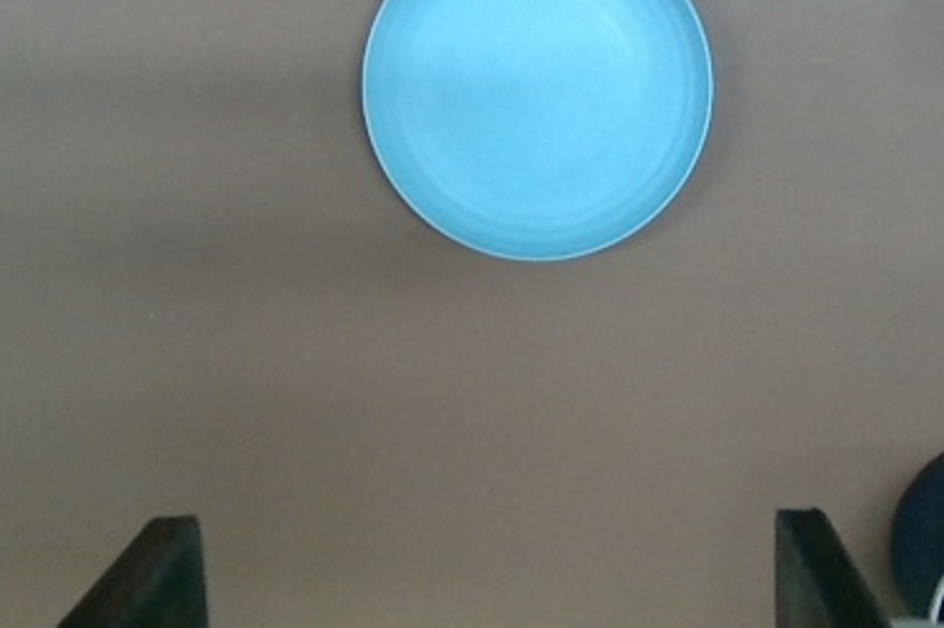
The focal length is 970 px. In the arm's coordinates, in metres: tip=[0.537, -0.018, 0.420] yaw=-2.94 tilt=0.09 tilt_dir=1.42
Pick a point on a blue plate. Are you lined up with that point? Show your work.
Blue plate: pixel (537, 68)
Going straight down, the gripper lands at: (553, 131)
Offset right in the picture ≈ -0.009 m
Offset up in the picture ≈ 0.037 m
Picture right, in the arm's axes = (cos(yaw), sin(yaw)) = (cos(-2.94), sin(-2.94)) = (-0.980, -0.200)
Picture up, in the arm's axes = (-sin(yaw), cos(yaw)) = (0.200, -0.980)
Move = offset right · picture right + offset up · picture up = -0.009 · (-0.980, -0.200) + 0.037 · (0.200, -0.980) = (0.016, -0.034) m
Goal = tip + move = (0.537, -0.018) + (0.016, -0.034) = (0.553, -0.052) m
Distance to move = √(0.016² + (-0.034)²) = 0.038 m
Lined up (within 0.02 m)? 0.038 ≥ 0.02, so no
